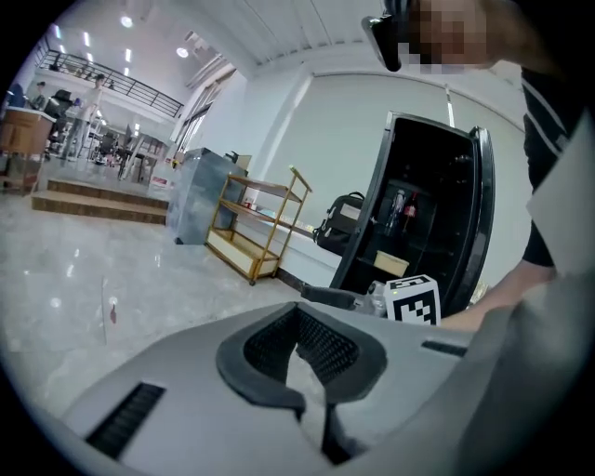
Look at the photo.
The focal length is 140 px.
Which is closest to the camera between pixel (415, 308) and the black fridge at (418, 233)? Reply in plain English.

For pixel (415, 308) versus the black fridge at (418, 233), closer to the camera is pixel (415, 308).

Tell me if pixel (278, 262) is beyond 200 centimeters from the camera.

No

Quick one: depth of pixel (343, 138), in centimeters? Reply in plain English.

Relative to the camera, pixel (343, 138) sits at a depth of 116.0 centimeters.

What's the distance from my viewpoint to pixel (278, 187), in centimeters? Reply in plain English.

Along the camera's viewing axis, pixel (278, 187) is 87.3 centimeters out.

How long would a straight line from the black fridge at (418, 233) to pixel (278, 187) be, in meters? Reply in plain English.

distance from the black fridge at (418, 233) to pixel (278, 187) is roughly 0.839 meters

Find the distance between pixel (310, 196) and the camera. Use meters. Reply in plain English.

The distance between the lens and pixel (310, 196) is 1.275 meters.

